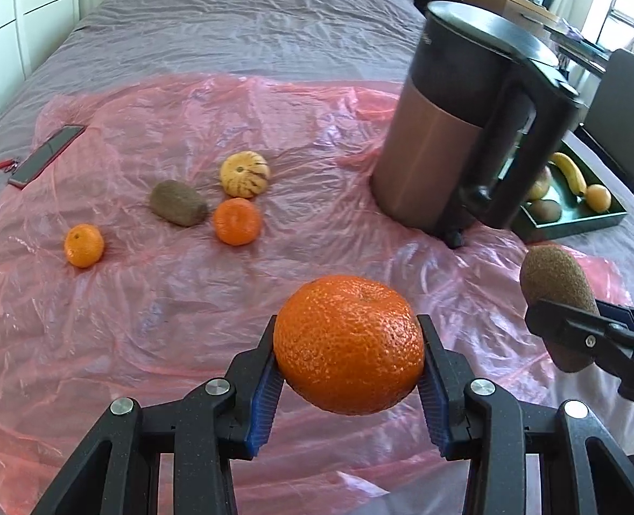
- What's the distance to the striped yellow fruit at 245,167 from the camera position?
A. 343 mm B. 733 mm C. 502 mm
- A
- the depth at the kiwi at 179,203?
A. 79 mm B. 626 mm C. 158 mm D. 314 mm
- D
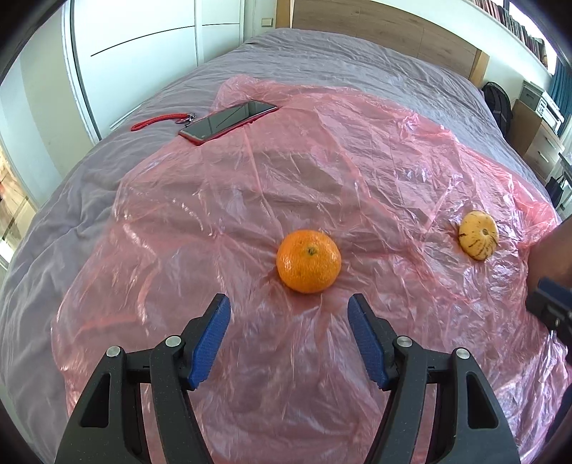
- What's the distance to the point at 195,347 from the camera position?
A. 24 mm B. 41 mm C. 70 mm D. 14 mm
- C
- the depth at the red phone at 229,122?
A. 132 mm B. 290 mm
- B
